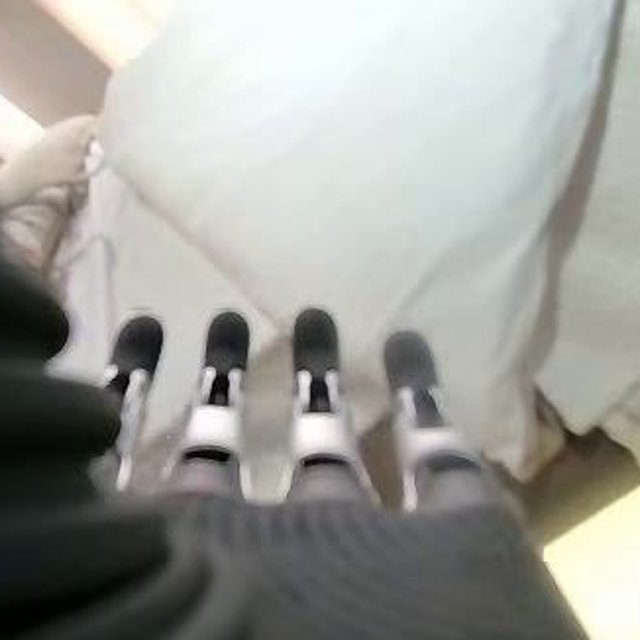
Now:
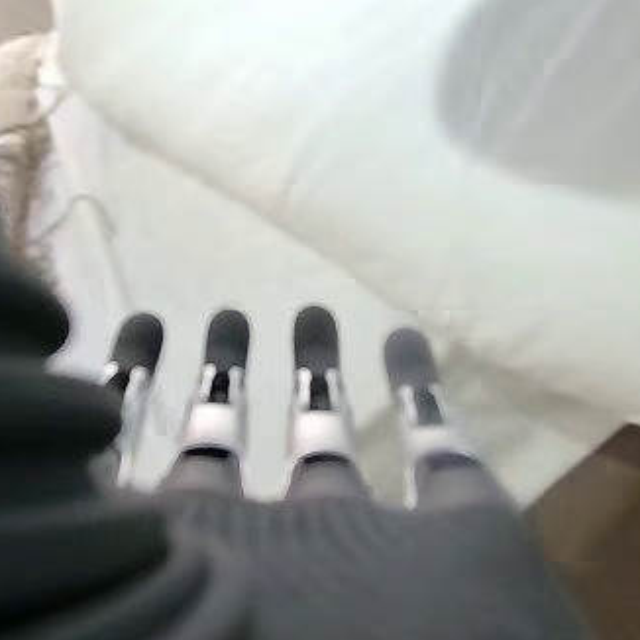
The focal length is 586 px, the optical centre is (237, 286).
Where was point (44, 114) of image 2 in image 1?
[87, 177]
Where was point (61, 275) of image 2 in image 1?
[72, 292]
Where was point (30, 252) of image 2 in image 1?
[53, 276]
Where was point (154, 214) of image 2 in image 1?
[144, 250]
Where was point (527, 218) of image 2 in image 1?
[314, 245]
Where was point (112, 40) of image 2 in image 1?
[133, 125]
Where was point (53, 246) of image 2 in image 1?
[71, 272]
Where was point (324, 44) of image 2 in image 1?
[244, 140]
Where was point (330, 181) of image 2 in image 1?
[228, 220]
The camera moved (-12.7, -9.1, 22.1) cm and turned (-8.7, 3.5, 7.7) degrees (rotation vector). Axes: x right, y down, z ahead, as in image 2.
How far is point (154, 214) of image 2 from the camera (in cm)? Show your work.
Same point in image 1: (144, 250)
Lens distortion: small
With the camera's turn undone = (144, 250) rotated by (8.7, -3.5, -7.7) degrees = (94, 174)
Shift in x = 94 − 154 = -60 px
Pixels from centre = 94 − 237 = -143 px
Depth = (focal length × move right − pixels from centre × move ahead) ÷ shift = (586 × (-12.7) − (-143) × 22.1) ÷ (-60) = (-7442.2 − (-3160.3)) ÷ (-60) = -4281.9 ÷ (-60) = 71.4 cm
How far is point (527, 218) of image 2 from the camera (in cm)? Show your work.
Same point in image 1: (314, 245)
Lens distortion: small
With the camera's turn undone = (314, 245) rotated by (8.7, -3.5, -7.7) degrees = (267, 147)
Shift in x = 267 − 527 = -260 px
Pixels from centre = 267 − 237 = 30 px
Depth = (focal length × move right − pixels from centre × move ahead) ÷ shift = (586 × (-12.7) − 30 × 22.1) ÷ (-260) = (-7442.2 − 663) ÷ (-260) = -8105.2 ÷ (-260) = 31.2 cm
